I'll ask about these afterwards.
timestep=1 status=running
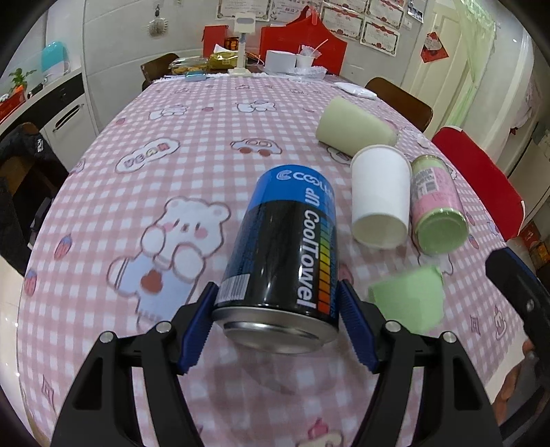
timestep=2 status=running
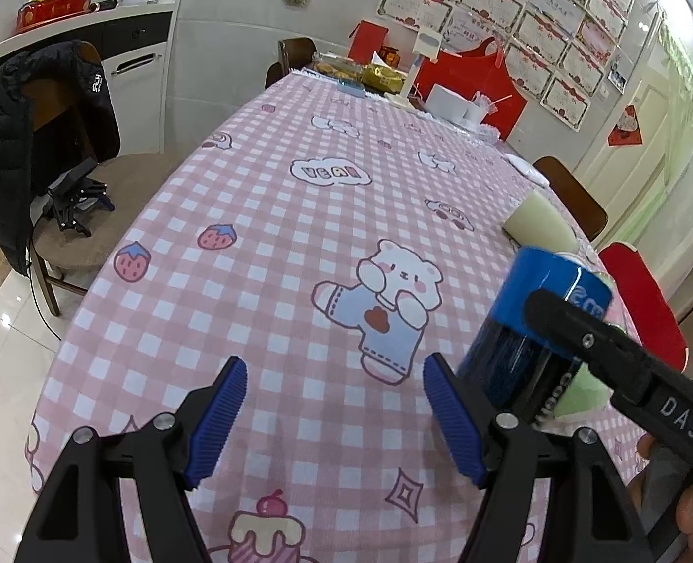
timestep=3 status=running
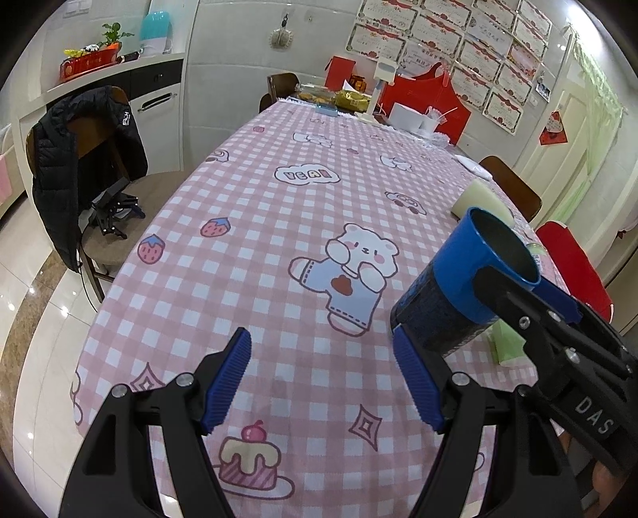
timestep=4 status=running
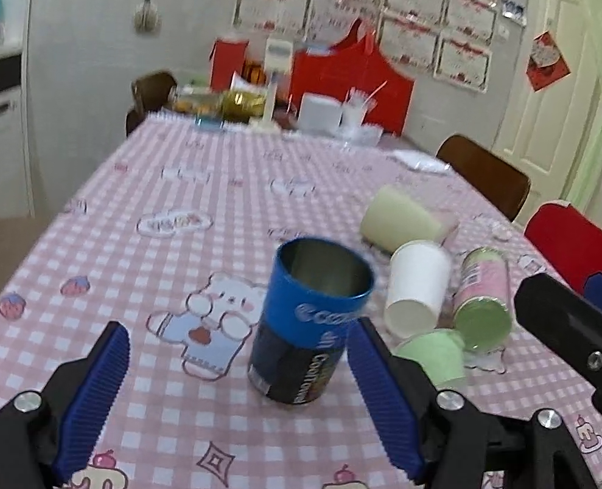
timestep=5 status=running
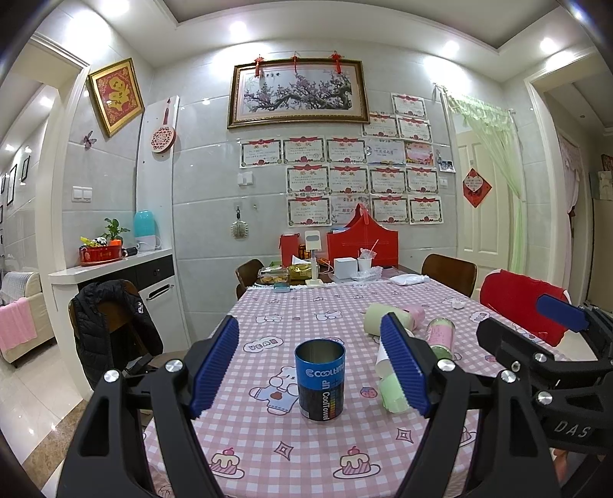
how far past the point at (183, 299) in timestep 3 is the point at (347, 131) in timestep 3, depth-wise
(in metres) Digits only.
0.365

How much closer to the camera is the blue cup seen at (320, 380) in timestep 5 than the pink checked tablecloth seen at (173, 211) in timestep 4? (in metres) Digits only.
0.203

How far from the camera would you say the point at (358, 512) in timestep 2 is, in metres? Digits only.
0.123

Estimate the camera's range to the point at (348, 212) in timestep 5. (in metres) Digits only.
1.482

